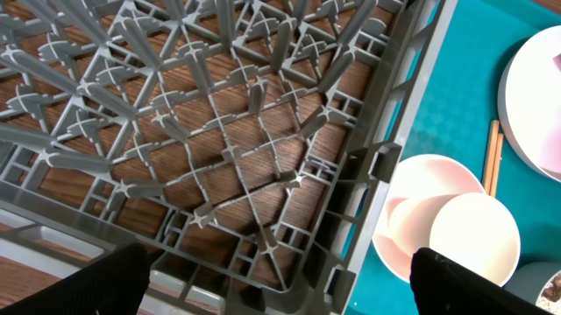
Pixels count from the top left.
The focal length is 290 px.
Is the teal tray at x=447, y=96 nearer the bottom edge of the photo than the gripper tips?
no
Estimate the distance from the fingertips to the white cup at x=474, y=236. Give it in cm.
about 19.6 centimetres
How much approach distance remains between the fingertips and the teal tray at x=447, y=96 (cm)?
about 24.8 centimetres
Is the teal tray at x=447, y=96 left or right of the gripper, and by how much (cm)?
18.8 centimetres right
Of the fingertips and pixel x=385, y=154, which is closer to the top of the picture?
pixel x=385, y=154
